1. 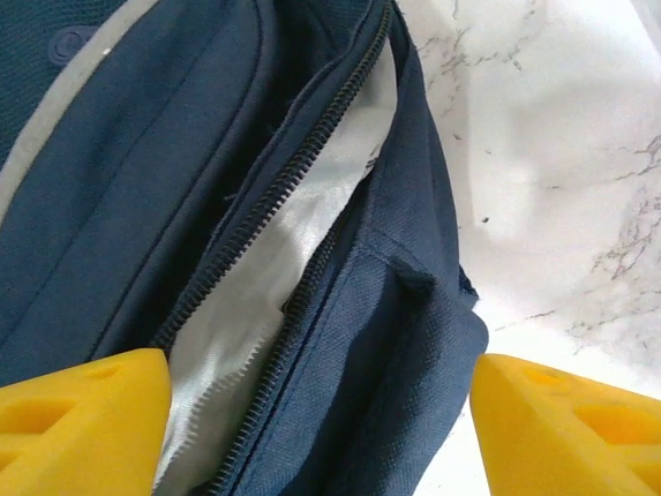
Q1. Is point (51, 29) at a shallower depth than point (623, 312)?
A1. yes

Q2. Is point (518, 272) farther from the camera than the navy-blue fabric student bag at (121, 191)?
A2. yes

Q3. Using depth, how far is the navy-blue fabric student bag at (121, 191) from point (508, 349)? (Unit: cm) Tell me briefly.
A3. approx 15.2 cm

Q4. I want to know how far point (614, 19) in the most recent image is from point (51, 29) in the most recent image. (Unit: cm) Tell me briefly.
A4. The distance is about 23.5 cm.

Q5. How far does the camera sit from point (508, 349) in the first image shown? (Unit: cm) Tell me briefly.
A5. Close to 18.2 cm.

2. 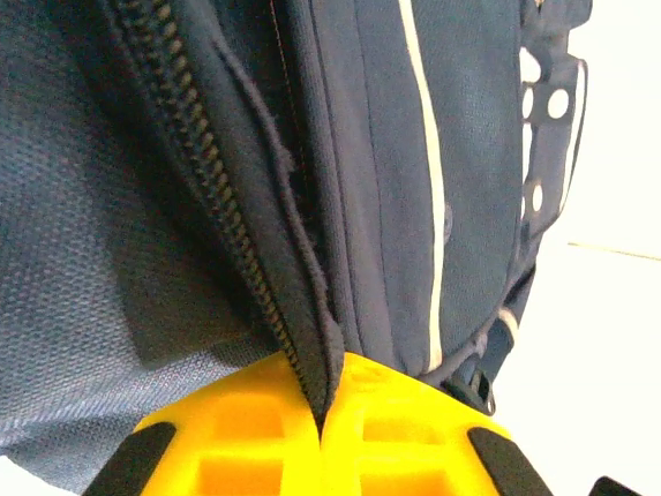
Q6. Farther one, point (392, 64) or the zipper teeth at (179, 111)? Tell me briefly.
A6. My answer is point (392, 64).

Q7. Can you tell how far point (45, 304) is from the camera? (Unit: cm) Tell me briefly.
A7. That's 7.0 cm.

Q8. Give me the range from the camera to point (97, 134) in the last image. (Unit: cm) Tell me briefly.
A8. 6.9 cm.

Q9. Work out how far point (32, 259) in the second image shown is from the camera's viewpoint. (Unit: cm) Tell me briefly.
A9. 6.8 cm, roughly.

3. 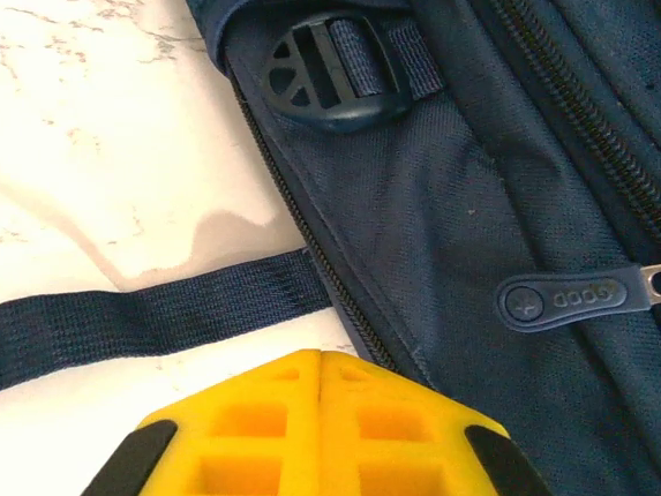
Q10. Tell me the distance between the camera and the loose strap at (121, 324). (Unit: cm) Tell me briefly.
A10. It's about 14.3 cm away.

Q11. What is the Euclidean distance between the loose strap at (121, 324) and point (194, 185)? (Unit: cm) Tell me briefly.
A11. Roughly 5.4 cm.

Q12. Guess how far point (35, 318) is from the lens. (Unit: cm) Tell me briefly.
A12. Close to 13.4 cm.

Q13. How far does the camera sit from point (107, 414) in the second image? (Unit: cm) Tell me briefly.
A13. 8.6 cm from the camera.

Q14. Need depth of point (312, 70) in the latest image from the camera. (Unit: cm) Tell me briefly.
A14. Roughly 14.8 cm from the viewpoint.

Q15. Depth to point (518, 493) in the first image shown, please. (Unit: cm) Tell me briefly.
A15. Depth: 7.7 cm.

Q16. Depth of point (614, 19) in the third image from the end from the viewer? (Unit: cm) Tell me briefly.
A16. Depth: 21.0 cm.

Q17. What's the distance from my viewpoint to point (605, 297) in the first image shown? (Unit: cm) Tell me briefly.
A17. 18.5 cm, roughly.

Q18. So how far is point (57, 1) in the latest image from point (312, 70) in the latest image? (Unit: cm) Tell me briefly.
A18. My estimate is 9.7 cm.

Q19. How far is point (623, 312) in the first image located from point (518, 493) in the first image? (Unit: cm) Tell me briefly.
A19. It comes to 13.7 cm.

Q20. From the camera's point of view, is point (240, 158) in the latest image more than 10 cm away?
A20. yes

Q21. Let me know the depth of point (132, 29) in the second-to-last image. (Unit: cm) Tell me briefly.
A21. Estimated at 5.9 cm.

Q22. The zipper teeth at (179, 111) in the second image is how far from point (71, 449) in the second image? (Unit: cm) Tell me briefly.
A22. Estimated: 6.9 cm.

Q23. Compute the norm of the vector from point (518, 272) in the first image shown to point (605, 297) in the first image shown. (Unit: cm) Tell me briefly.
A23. I'd say 3.5 cm.

